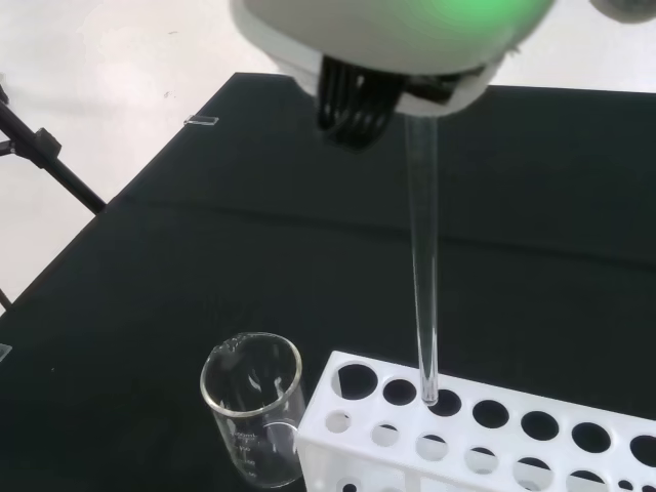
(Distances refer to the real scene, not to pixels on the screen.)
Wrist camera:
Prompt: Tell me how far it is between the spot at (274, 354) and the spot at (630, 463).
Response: approx 24cm

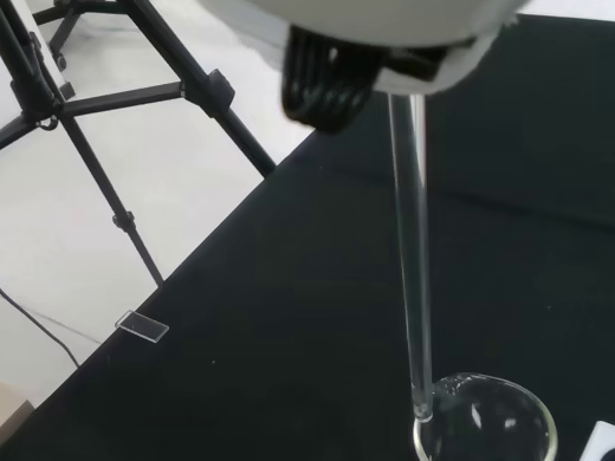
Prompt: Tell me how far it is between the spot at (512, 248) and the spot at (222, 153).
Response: approx 153cm

